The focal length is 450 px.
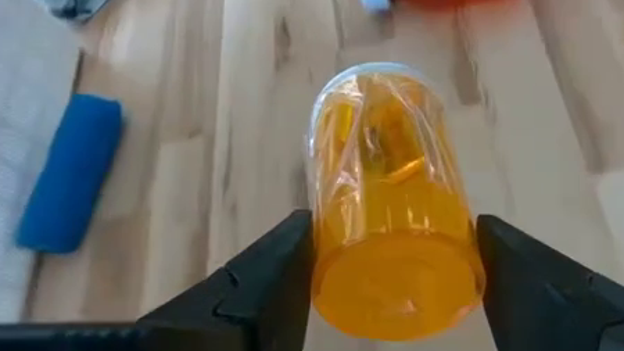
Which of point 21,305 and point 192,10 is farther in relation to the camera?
point 192,10

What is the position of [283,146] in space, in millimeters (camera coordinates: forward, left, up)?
(298, 18, 19)

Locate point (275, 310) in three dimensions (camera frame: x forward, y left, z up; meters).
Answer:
(0.072, 0.006, -0.021)

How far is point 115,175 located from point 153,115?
51 mm

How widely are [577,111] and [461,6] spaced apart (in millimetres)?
108

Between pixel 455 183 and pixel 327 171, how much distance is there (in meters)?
0.031

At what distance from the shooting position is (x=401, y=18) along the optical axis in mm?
305

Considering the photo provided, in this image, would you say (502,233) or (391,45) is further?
(391,45)

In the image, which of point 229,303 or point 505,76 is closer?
point 229,303

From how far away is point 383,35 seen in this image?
0.999ft

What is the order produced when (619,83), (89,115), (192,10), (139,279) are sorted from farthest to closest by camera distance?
(192,10) → (89,115) → (139,279) → (619,83)

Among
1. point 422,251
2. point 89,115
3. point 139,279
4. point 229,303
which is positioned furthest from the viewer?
point 89,115

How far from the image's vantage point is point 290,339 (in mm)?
84

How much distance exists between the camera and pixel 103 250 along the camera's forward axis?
1.043 ft

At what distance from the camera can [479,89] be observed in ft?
0.861

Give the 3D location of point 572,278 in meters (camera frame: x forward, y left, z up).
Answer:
(0.069, -0.042, -0.017)

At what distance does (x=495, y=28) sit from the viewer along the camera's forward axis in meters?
0.274

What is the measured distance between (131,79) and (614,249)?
359mm

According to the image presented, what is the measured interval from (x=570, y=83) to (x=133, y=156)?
0.978 feet

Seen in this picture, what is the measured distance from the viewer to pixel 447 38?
285 millimetres

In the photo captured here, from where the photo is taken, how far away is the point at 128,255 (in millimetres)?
308

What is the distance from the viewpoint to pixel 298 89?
0.313 m

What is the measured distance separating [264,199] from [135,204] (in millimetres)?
98
